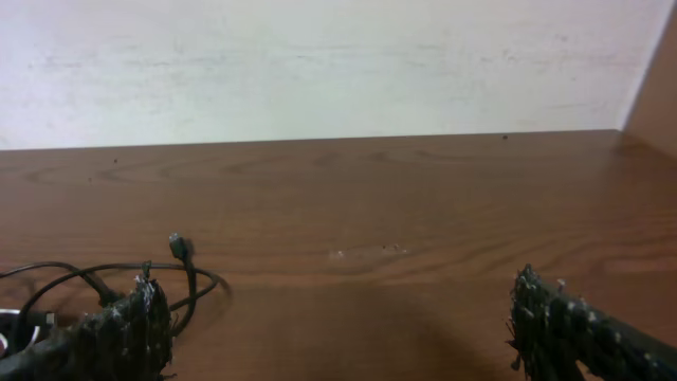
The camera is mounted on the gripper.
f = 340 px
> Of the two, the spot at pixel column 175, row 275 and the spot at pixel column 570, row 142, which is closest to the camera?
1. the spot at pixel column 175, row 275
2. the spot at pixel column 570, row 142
1
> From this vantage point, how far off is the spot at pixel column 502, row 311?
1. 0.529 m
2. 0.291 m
2
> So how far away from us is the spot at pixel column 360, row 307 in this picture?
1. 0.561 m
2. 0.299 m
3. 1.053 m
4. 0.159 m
2
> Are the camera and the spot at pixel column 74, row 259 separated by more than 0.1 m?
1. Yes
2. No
1
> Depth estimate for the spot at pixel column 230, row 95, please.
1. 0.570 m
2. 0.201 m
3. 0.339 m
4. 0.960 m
1
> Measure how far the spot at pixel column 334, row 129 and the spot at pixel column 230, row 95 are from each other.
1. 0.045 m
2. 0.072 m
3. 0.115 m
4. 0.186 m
4
